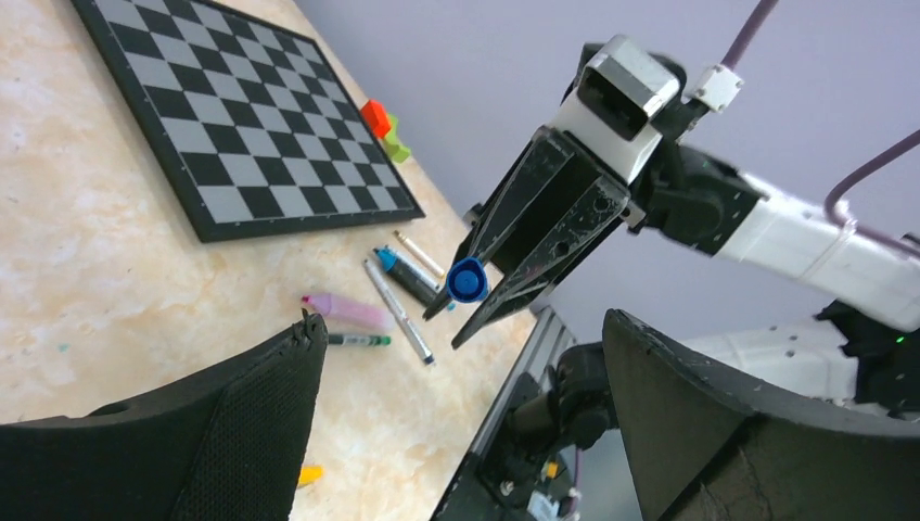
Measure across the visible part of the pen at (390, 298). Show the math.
Physical size ≈ 13.4 cm
Edge pixels: (365, 259), (431, 364)
Size in the image = √((431 − 365)² + (364 − 259)²) = 124 px
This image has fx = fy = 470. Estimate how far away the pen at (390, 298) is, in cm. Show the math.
Depth = focal length × physical size / size in the image = 470 × 13.4 / 124 = 50.8 cm
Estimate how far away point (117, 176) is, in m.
0.353
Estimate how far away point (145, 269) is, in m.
0.330
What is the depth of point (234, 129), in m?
0.448
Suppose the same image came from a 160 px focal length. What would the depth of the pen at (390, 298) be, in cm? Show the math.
Depth = focal length × physical size / size in the image = 160 × 13.4 / 124 = 17.3 cm
